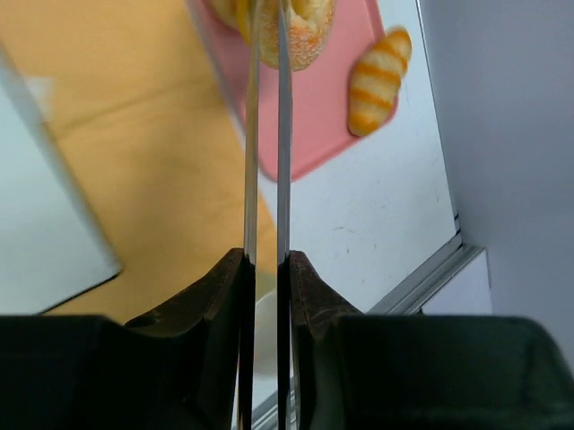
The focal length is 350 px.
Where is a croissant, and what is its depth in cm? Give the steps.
Pixel: (379, 71)
Opposite edges: (356, 134), (394, 29)
Size in pixels = √((394 - 356)² + (134 - 29)²) = 112 px
Real size ≈ 12.7 cm
Distance = focal length · real size / size in pixels = 350 · 12.7 / 112 = 39.7 cm
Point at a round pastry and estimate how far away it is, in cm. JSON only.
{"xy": [309, 15], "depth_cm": 23.2}
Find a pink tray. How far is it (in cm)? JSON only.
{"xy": [321, 136], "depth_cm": 40.6}
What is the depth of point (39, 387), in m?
0.03
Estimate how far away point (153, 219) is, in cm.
31.7
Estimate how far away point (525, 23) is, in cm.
44.3
